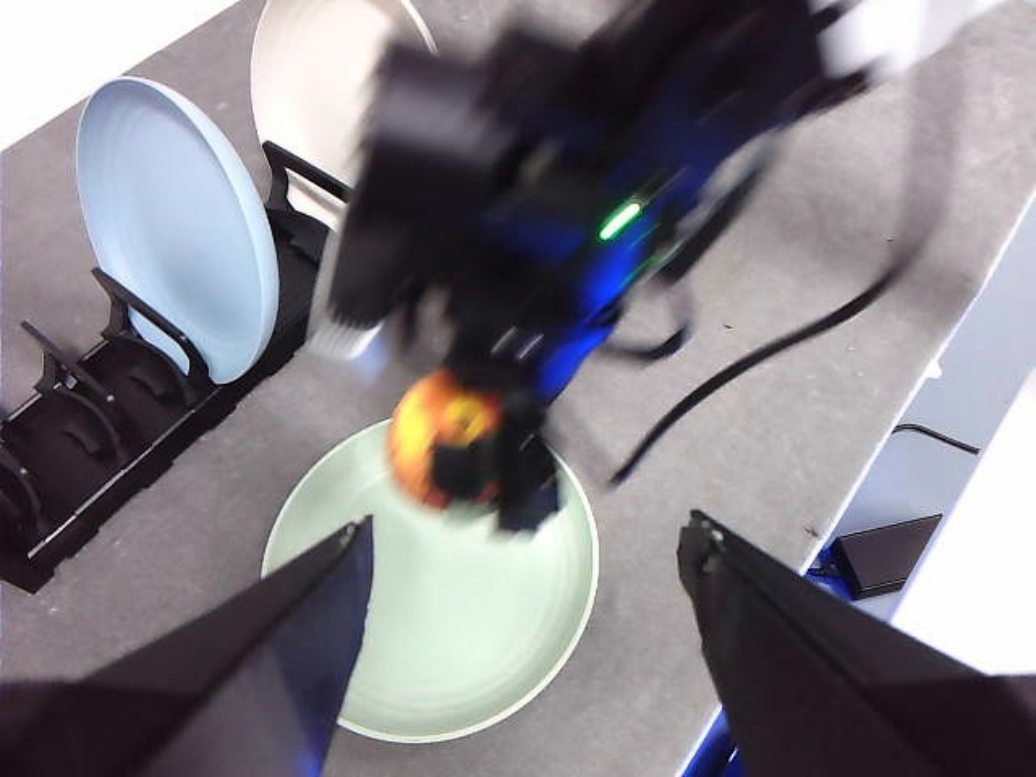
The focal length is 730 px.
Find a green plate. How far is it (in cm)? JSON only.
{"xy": [439, 633], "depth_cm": 43.3}
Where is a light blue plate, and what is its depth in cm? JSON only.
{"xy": [180, 225], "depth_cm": 51.0}
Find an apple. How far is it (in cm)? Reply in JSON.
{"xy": [418, 437], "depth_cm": 30.1}
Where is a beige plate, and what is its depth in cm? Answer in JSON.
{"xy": [326, 80], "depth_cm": 56.2}
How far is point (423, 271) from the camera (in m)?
0.253
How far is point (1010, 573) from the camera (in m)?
0.434
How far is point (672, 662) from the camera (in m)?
0.420
